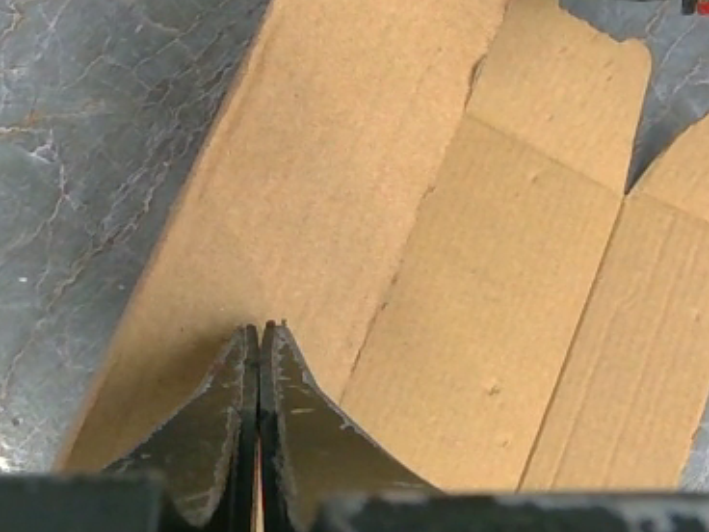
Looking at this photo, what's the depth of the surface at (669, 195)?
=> 279 mm
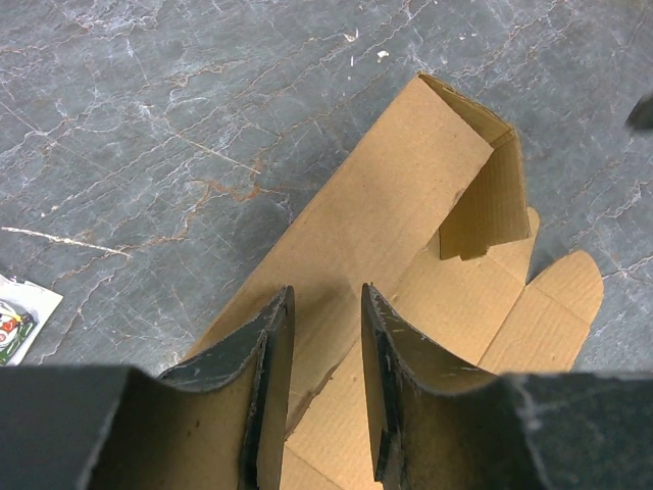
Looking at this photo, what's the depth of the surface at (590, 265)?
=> 277 mm
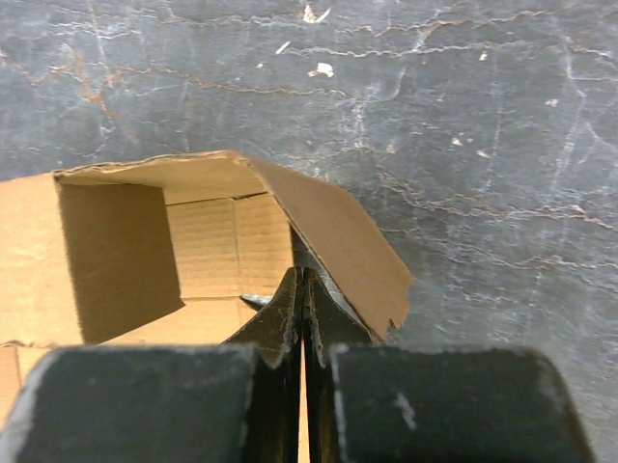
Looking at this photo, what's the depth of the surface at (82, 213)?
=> 105 mm
